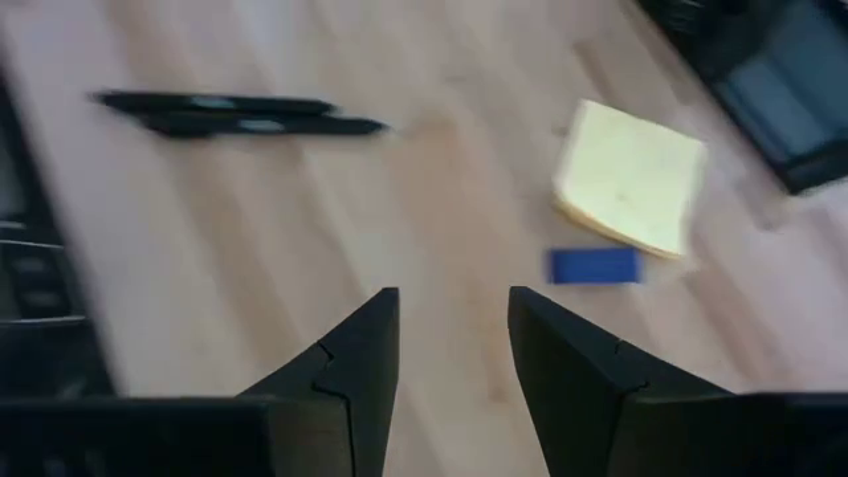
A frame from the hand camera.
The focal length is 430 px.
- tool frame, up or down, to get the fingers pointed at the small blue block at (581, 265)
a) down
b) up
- a
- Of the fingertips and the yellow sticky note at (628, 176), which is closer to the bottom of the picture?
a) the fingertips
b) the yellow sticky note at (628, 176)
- a
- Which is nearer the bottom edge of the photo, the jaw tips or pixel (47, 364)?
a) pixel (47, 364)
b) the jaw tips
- a
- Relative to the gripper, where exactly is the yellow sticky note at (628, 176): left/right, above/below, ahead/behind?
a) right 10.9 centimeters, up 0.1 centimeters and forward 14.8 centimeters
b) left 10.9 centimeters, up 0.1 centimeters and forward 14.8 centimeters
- a
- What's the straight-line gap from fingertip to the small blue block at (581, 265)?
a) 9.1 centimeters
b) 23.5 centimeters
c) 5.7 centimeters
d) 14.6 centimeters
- d
